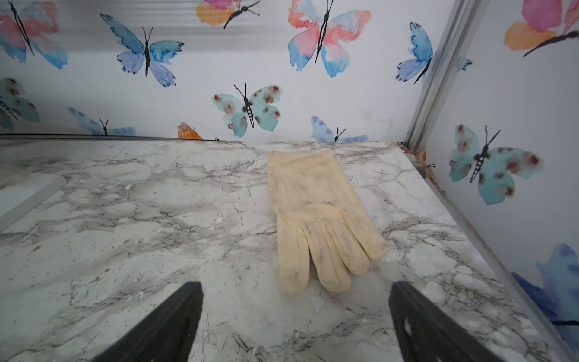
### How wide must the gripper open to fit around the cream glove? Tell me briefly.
Around 5.0 inches, I'd say.

